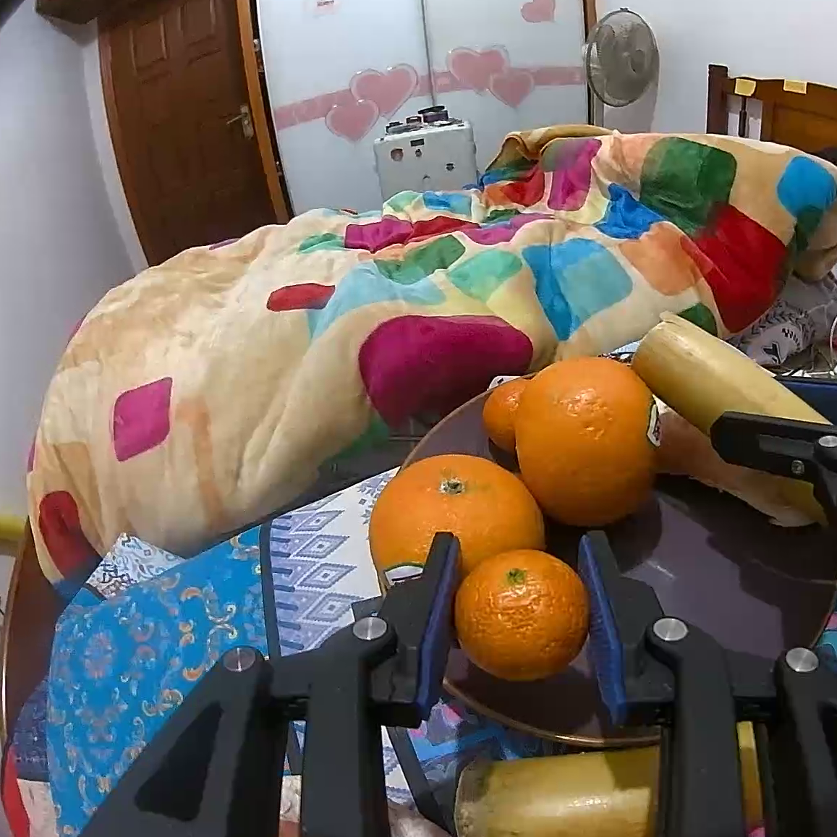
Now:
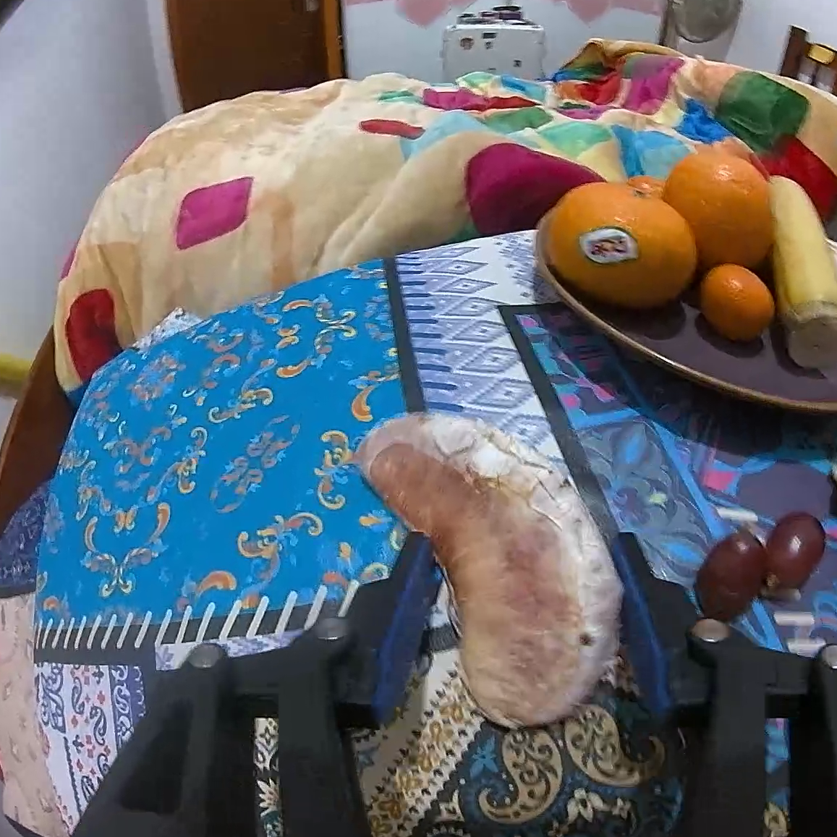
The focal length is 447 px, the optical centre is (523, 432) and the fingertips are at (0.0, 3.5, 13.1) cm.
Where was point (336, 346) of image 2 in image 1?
[222, 651]
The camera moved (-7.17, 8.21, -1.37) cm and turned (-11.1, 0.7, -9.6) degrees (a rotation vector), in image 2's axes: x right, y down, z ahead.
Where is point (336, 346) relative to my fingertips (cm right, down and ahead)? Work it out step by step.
In image 1: (222, 651)
Lens distortion: too large to triangulate
Estimated depth ≈ 17.7 cm
Right of the camera ≈ -8.0 cm
Down from the camera ≈ -3.7 cm
Offset = (right, down, depth) − fingertips = (-8.0, -3.7, 17.7) − (0.0, 3.5, 13.1) = (-8.0, -7.2, 4.6) cm
If I closed now, would that point be between the fingertips? no
